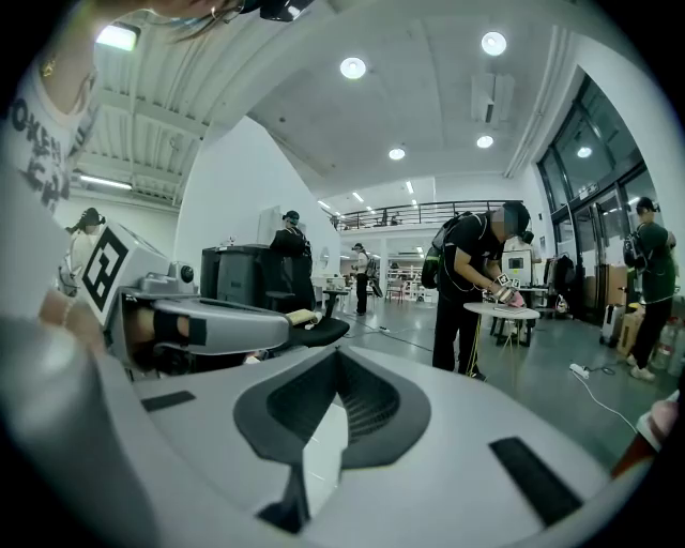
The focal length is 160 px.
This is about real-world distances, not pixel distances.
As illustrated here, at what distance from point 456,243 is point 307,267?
1.277 m

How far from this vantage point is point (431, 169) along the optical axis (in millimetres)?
4888

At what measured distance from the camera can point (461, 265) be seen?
3.195 ft

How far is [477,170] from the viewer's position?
4.117 m

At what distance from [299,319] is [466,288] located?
1217mm

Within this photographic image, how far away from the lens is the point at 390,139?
438.4cm

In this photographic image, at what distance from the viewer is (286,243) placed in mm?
1373

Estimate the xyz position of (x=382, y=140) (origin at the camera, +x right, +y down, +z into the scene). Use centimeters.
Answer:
(133.6, -436.3, 447.8)

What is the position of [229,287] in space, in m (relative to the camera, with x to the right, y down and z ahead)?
(-1.079, 0.162, 1.348)

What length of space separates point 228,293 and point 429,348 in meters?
2.250

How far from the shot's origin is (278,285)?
1292 millimetres

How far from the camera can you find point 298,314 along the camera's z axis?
3.716 feet

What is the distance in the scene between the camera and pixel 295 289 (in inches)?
54.39

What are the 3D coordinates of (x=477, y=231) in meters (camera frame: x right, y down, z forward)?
(0.934, -0.268, 0.908)

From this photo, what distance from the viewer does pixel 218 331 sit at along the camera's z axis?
9.1 cm
